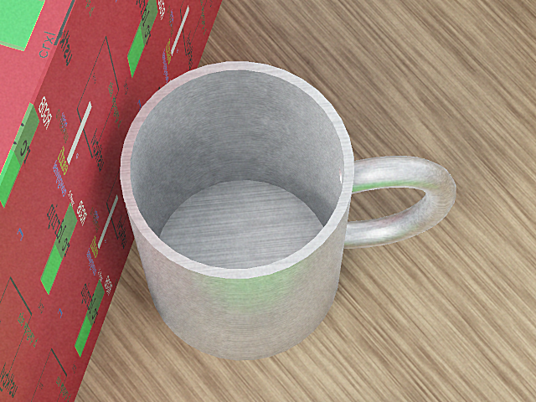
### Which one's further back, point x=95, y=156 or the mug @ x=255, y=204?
mug @ x=255, y=204

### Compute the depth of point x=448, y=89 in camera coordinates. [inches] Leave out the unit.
21.5

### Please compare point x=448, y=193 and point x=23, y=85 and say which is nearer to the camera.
point x=23, y=85

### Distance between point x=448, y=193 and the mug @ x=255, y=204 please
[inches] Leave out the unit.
3.6

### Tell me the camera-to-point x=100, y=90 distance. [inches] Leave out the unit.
16.2

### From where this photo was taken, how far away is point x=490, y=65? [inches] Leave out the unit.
21.7

